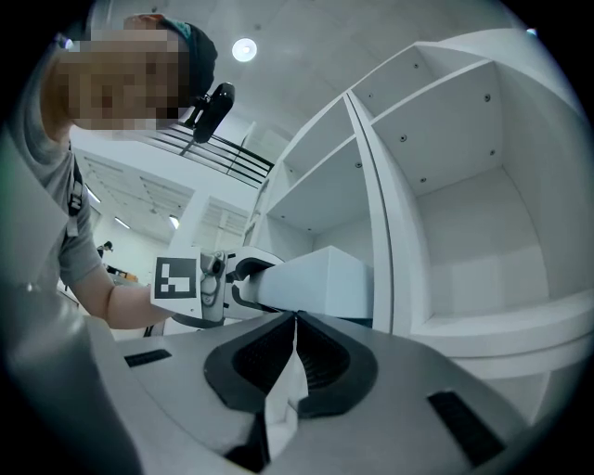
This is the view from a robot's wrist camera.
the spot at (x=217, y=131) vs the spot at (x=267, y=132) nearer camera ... the spot at (x=217, y=131)
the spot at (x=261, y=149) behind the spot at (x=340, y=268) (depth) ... 9.2 ft
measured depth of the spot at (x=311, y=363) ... 0.3 ft
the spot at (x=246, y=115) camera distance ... 8.7 ft
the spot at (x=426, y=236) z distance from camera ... 0.8 ft
